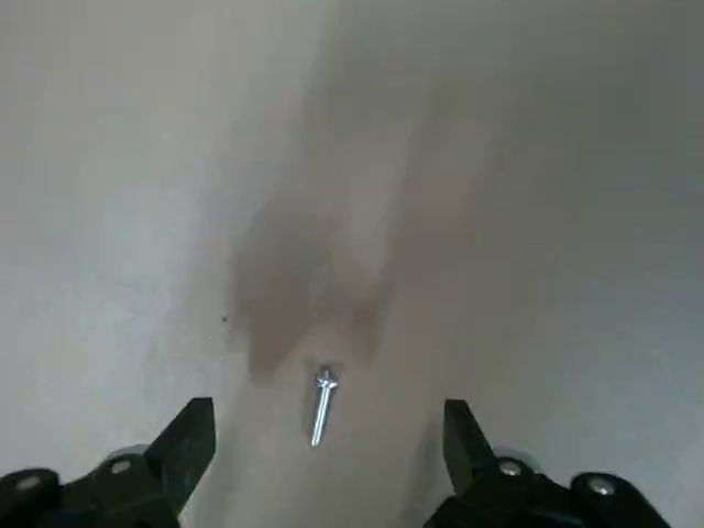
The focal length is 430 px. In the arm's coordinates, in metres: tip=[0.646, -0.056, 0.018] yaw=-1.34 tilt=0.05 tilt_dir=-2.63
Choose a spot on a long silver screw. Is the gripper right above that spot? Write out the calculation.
Long silver screw: at (326, 382)
Going straight down, the gripper lands at: (333, 390)
Gap right in the image ≈ -0.003 m
Gap up in the image ≈ 0.003 m
Image right, in the arm's axes = (cos(yaw), sin(yaw)) = (cos(-1.34), sin(-1.34)) = (0.229, -0.973)
Image up, in the arm's axes = (-sin(yaw), cos(yaw)) = (0.973, 0.229)
Move = gap right * image right + gap up * image up = -0.003 * (0.229, -0.973) + 0.003 * (0.973, 0.229) = (0.002, 0.004) m
Target = tip + move = (0.646, -0.056) + (0.002, 0.004) = (0.648, -0.052) m
Distance to move = sqrt(0.002^2 + 0.004^2) = 0.004 m
Lined up (within 0.02 m)? 0.004 < 0.02, so yes
